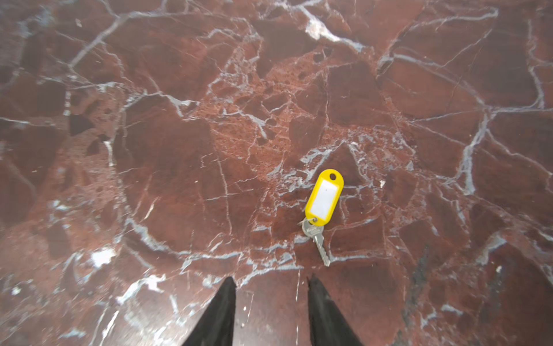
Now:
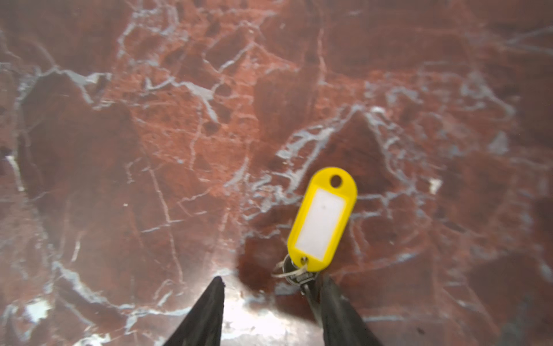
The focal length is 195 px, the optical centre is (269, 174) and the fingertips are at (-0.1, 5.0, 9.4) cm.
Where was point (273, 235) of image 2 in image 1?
[295, 205]
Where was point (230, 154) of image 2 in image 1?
[272, 157]
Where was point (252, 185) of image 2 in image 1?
[284, 175]
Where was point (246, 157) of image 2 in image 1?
[282, 160]
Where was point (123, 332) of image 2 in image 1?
[178, 272]
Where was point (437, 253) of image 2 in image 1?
[384, 219]
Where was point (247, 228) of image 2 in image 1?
[279, 201]
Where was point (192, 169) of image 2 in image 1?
[247, 163]
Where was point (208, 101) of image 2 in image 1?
[262, 127]
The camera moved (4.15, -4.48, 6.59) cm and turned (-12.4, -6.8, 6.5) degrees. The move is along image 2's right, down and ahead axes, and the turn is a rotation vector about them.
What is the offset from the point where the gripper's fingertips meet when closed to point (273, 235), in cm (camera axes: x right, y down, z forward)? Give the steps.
In image 1: (295, 205)
Lens distortion: small
With the camera's turn undone = (295, 205) rotated by (12.4, 6.8, -6.5) degrees = (320, 158)
Disparity in y = 158 - 235 = -77 px
Pixels from centre = 158 - 174 = -16 px
Depth = (focal length * move down - pixels from centre * move ahead) / disparity = (195 * (-4.48) - (-16) * 6.59) / (-77) = (-873.6 - (-105.44)) / (-77) = -768.16 / (-77) = 10.0 cm
Right of the camera ≈ 0.2 cm
Down from the camera ≈ 2.9 cm
Offset = (right, down, depth) - fingertips = (0.2, 2.9, 10.0) - (-0.1, 5.0, 9.4) = (0.3, -2.1, 0.6) cm
Between the fingers? maybe
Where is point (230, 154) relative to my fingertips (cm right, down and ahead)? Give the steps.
In image 1: (272, 157)
Lens distortion: small
With the camera's turn undone = (272, 157) rotated by (12.4, 6.8, -6.5) degrees = (291, 111)
Disparity in x = 291 - 230 = 61 px
Pixels from centre = 291 - 269 = 22 px
Depth = (focal length * move right - pixels from centre * move ahead) / disparity = (195 * 4.15 - 22 * 6.59) / 61 = (809.25 - 144.98) / 61 = 664.27 / 61 = 10.9 cm
Right of the camera = (x - centre x) * depth / focal length = (230 - 269) * 10.9 / 195 = -2.2 cm
Down from the camera = (y - centre y) * depth / focal length = (154 - 174) * 10.9 / 195 = -1.1 cm
Offset = (right, down, depth) - fingertips = (-2.2, -1.1, 10.9) - (-0.1, 5.0, 9.4) = (-2.1, -6.1, 1.5) cm
Between the fingers? no
